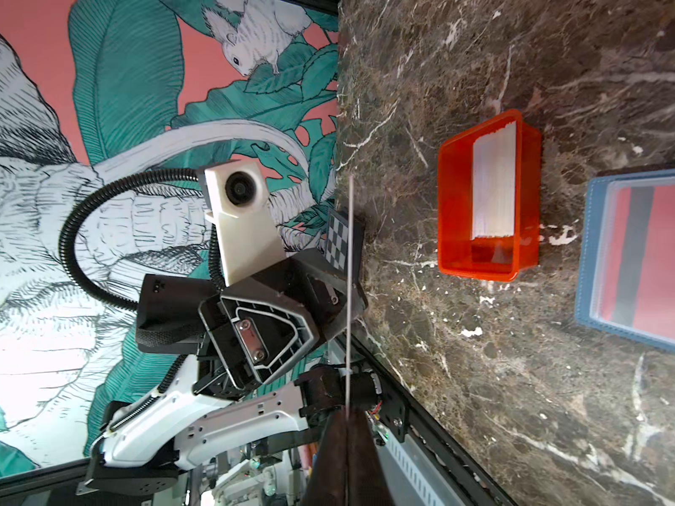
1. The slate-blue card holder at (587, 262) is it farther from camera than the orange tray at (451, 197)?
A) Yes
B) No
B) No
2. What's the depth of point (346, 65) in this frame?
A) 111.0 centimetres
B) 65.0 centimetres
B) 65.0 centimetres
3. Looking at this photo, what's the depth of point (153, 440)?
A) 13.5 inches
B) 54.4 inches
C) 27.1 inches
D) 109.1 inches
A) 13.5 inches
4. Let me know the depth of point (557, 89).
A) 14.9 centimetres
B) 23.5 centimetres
B) 23.5 centimetres
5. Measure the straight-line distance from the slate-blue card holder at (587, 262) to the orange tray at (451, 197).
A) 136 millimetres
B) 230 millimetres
A) 136 millimetres
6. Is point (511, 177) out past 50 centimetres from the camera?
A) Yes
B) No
B) No
